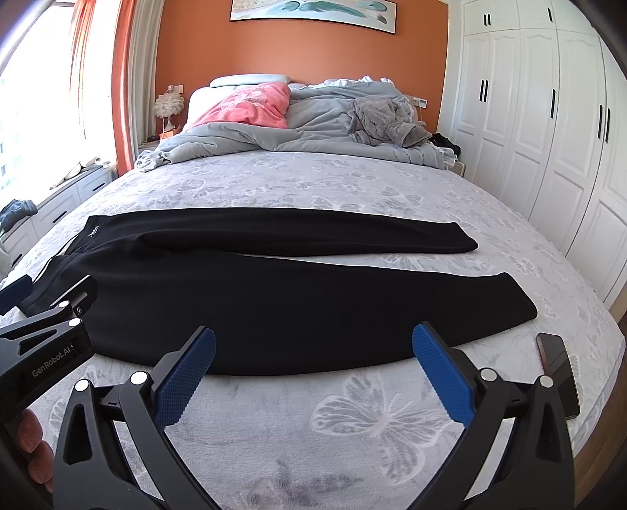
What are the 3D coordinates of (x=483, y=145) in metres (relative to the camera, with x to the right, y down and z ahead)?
(1.461, -0.924, 1.517)

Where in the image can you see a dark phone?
(556,372)

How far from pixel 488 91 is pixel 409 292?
2.186 m

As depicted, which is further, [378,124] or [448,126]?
[448,126]

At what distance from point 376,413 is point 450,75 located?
106.60 inches

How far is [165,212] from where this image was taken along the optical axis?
1.497 feet

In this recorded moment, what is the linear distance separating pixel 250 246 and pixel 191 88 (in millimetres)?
2153

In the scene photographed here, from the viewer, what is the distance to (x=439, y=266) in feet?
1.287

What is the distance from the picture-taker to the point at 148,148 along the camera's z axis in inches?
59.71

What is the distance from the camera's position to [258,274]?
1.069ft

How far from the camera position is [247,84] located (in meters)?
1.471

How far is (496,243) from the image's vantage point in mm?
496

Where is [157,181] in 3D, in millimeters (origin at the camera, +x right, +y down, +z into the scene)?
(-527, -246, 671)

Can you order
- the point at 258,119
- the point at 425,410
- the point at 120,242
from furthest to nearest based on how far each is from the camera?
the point at 258,119
the point at 120,242
the point at 425,410

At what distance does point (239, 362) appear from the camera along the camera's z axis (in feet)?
0.703

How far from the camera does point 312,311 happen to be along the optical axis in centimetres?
28.1

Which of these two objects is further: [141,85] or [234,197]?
[141,85]

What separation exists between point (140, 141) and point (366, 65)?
212.5cm
